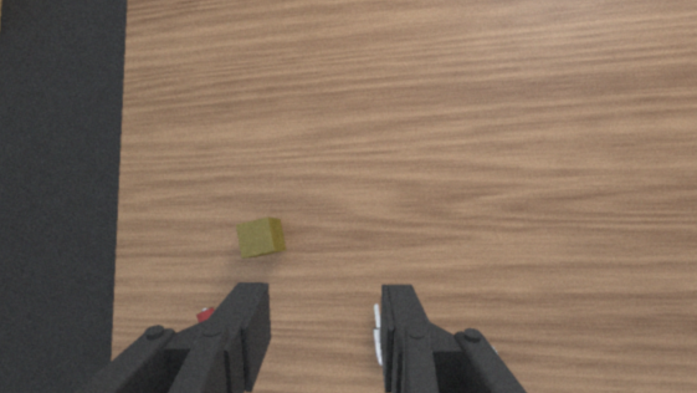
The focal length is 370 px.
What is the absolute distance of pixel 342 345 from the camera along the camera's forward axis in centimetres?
29.5

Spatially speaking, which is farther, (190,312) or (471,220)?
(190,312)

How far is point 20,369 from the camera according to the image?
1.063 m

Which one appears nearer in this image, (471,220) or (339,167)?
(471,220)

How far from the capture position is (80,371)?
1.027 metres

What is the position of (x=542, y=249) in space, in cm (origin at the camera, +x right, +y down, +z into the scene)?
(14.6, 4.0, 27.4)

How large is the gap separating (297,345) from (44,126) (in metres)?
1.242

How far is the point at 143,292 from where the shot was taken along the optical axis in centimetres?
33.4

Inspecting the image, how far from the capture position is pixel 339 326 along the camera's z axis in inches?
11.70

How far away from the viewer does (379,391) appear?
0.285 metres

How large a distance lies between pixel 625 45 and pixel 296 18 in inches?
10.49

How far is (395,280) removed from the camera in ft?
0.960

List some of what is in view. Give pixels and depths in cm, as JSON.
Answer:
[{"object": "block", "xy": [260, 238], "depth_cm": 29.0}, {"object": "plug", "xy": [377, 333], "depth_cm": 28.1}]

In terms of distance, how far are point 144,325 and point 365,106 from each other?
0.269 meters

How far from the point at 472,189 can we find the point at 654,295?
146 millimetres

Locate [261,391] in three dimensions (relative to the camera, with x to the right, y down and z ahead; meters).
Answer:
(-0.070, 0.158, 0.303)

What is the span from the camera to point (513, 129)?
0.946 feet
